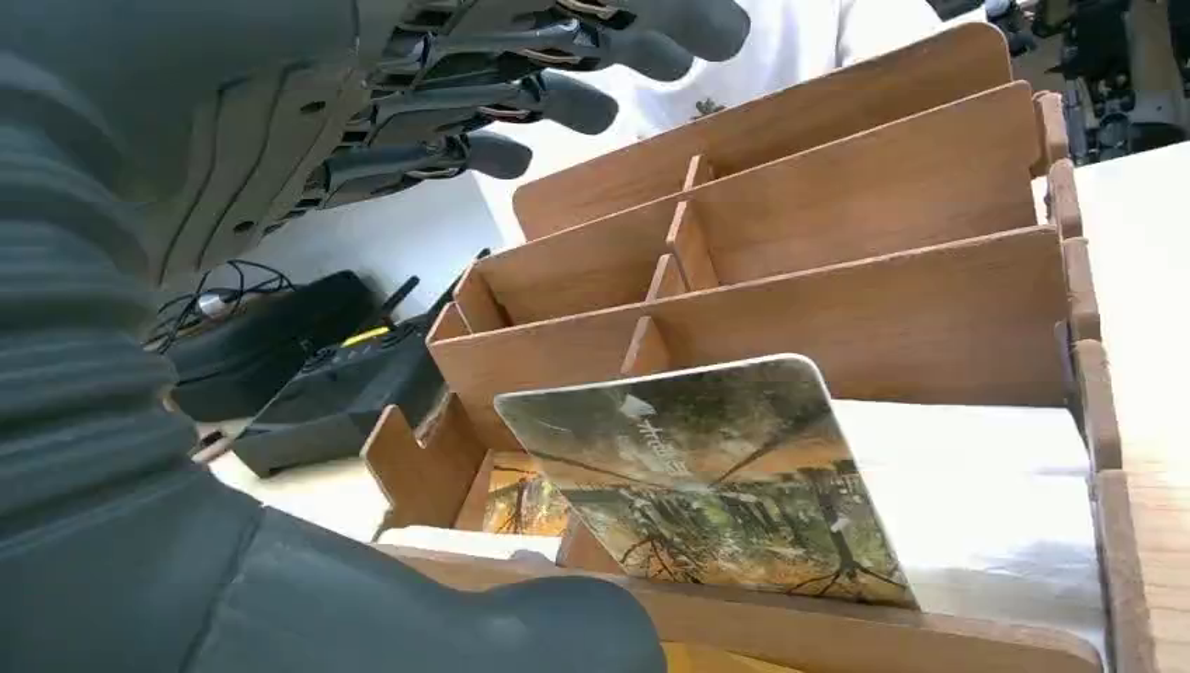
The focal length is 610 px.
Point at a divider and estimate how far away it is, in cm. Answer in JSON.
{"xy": [911, 80], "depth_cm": 18.3}
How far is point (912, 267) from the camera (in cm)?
13.5
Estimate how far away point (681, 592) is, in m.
0.111
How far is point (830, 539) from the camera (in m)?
0.091
